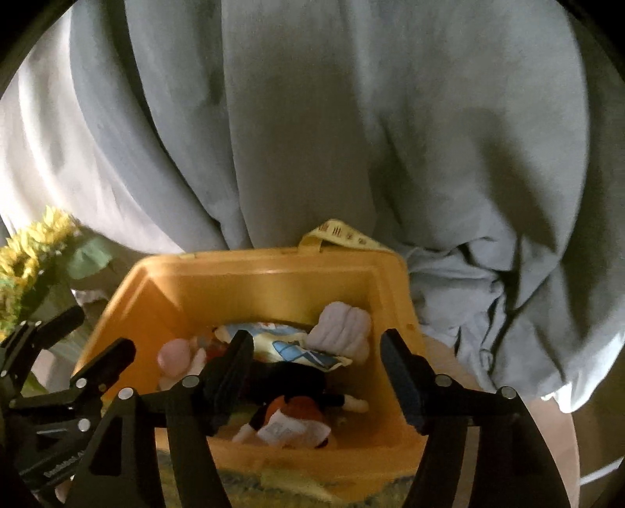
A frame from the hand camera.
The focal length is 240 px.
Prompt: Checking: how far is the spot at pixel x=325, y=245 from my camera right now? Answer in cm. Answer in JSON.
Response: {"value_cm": 22.6}

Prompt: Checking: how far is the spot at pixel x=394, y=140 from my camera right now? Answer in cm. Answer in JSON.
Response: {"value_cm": 20.8}

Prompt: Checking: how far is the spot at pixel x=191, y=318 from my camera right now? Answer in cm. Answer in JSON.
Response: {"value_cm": 28.5}

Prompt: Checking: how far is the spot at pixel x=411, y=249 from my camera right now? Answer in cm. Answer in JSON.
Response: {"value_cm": 30.0}

